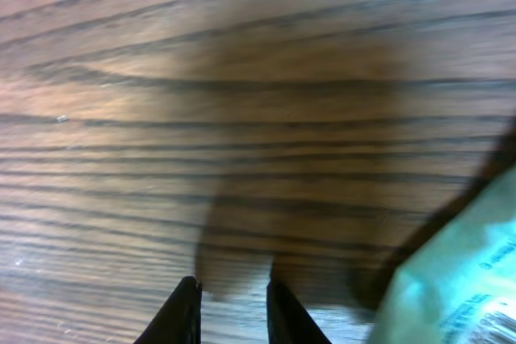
Q1. To put the barcode at 502,338 dead centre, is aiming the camera a bit more to the right the correct fix?
A1. yes

Q2. Suppose the barcode at 502,338 is slid to the left in the camera's view while the gripper stays still. Relative to the gripper, is the barcode at 502,338 moving toward it or away from it?
A2. toward it

